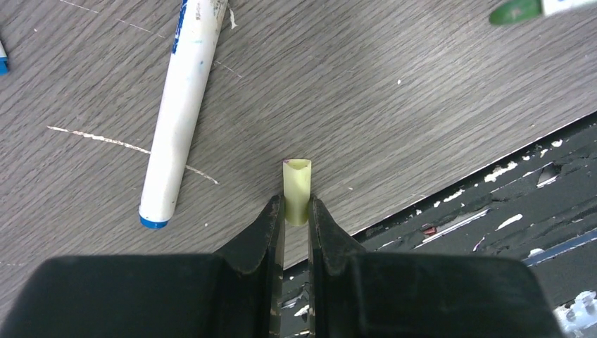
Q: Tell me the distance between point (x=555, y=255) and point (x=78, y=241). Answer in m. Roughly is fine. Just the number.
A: 0.25
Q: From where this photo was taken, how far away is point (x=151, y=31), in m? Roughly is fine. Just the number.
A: 0.12
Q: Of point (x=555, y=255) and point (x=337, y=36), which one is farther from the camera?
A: point (x=555, y=255)
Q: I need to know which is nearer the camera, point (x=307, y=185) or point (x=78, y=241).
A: point (x=307, y=185)
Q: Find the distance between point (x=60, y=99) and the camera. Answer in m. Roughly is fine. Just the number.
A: 0.13
